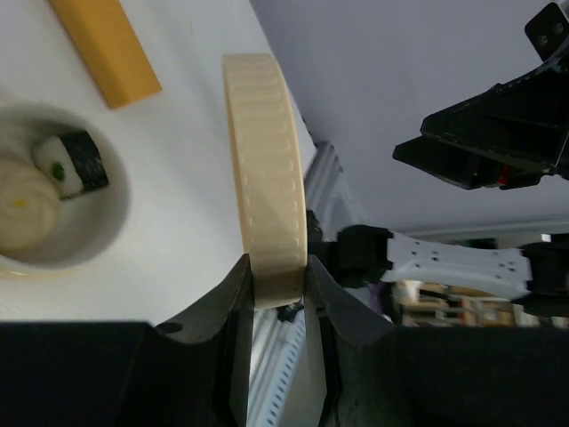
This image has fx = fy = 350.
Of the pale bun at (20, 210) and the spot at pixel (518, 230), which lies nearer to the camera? The pale bun at (20, 210) sits closer.
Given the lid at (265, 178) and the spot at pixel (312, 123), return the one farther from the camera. The more distant is the spot at pixel (312, 123).
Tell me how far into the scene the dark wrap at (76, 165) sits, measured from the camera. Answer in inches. Approximately 9.0 in.
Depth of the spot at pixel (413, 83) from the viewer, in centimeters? Maybe 62.8 cm.
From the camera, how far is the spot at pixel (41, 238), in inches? 8.9 in from the camera.
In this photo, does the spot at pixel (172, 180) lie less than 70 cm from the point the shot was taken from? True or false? True
